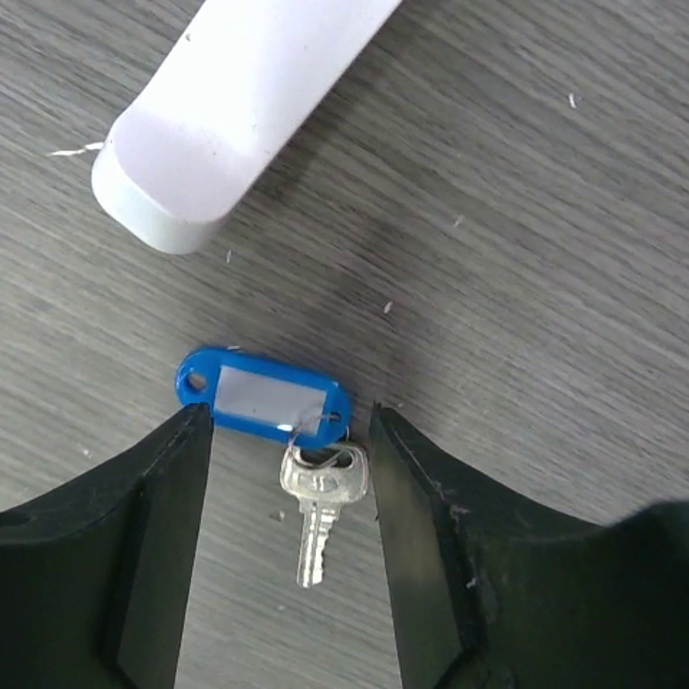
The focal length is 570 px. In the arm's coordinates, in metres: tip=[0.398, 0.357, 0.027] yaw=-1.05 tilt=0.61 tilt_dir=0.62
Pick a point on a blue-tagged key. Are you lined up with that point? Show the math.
Blue-tagged key: pixel (257, 395)
Spot straight below the gripper: (290, 409)
Gap right in the picture ≈ -0.008 m
Gap up in the picture ≈ 0.004 m
Picture right, in the arm's axes = (cos(yaw), sin(yaw)) = (cos(-1.05), sin(-1.05)) = (0.498, -0.867)
Picture up, in the arm's axes = (-sin(yaw), cos(yaw)) = (0.867, 0.498)
Move = gap right · picture right + gap up · picture up = -0.008 · (0.498, -0.867) + 0.004 · (0.867, 0.498) = (-0.001, 0.009) m
Goal = tip + move = (0.398, 0.357) + (-0.001, 0.009) = (0.397, 0.366) m
Distance to move = √((-0.001)² + 0.009²) = 0.009 m
Lined up (within 0.02 m)? 0.009 < 0.02, so yes
